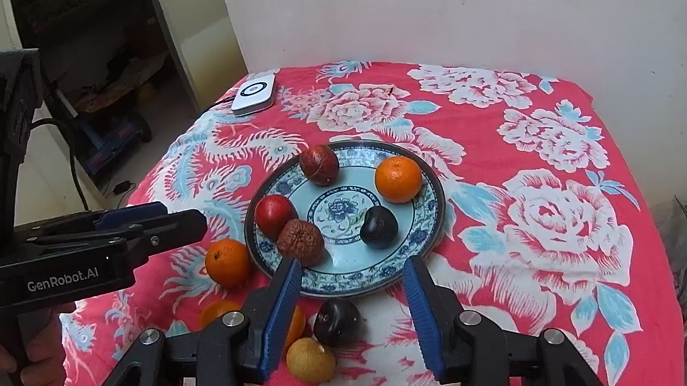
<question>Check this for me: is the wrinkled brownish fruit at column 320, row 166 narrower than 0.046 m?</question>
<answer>yep</answer>
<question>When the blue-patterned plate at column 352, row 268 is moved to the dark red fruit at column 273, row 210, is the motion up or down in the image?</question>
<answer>up</answer>
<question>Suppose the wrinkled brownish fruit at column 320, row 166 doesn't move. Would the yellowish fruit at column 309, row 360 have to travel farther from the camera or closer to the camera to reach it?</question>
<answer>farther</answer>
